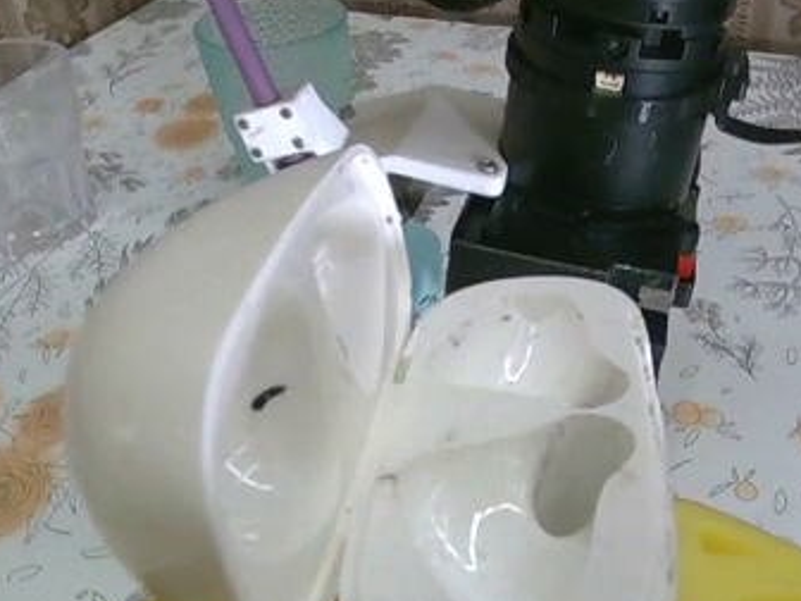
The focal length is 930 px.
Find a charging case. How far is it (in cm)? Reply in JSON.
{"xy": [287, 451], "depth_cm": 5.8}
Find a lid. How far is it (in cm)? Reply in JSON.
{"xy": [234, 356], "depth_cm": 5.3}
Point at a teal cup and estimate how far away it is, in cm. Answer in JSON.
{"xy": [282, 20], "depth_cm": 49.8}
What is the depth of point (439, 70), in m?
0.648
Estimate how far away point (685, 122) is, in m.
0.243
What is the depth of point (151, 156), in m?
0.559
